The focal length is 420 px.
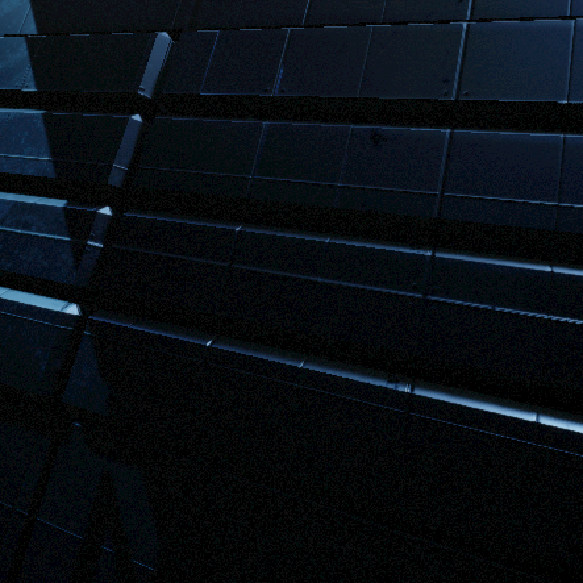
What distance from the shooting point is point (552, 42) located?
9.04 ft

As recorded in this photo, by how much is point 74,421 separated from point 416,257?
10.3 ft

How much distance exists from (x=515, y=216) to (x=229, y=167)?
2.25 metres

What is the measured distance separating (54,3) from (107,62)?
175cm

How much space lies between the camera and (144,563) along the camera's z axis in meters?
3.39

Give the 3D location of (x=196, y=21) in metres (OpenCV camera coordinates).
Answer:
(-0.98, -2.82, 4.24)

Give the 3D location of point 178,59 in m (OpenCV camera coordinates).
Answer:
(-1.07, -2.22, 3.93)

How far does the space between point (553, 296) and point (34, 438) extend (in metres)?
4.23

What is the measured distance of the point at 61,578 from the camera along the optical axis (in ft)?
11.8

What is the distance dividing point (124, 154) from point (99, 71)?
1054mm

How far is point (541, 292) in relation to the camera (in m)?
2.54

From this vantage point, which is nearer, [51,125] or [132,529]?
[132,529]

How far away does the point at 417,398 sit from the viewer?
106 inches

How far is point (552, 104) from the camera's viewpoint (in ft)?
8.87

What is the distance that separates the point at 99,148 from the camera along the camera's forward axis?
4.05 m

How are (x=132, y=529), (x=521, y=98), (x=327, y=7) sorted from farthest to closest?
(x=327, y=7), (x=132, y=529), (x=521, y=98)

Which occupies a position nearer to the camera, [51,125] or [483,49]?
[483,49]

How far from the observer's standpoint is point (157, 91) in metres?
4.12

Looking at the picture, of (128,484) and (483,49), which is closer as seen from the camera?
(483,49)

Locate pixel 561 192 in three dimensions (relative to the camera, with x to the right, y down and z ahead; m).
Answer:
(1.79, -0.66, 2.59)

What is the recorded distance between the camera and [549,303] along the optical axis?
252cm

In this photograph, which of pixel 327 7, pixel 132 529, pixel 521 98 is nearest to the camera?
pixel 521 98

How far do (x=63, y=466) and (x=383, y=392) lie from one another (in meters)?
2.76
